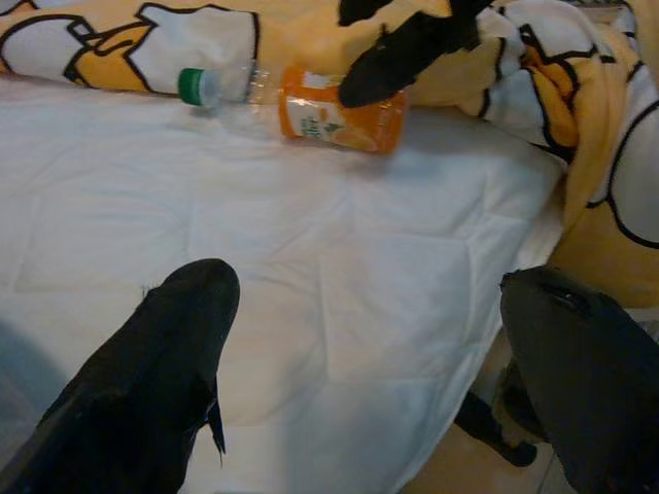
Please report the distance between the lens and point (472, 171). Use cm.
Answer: Approximately 33.2 cm.
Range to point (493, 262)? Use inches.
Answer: Approximately 12.7 in.
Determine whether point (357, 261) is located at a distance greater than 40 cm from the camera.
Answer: No.
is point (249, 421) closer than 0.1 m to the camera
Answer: No.
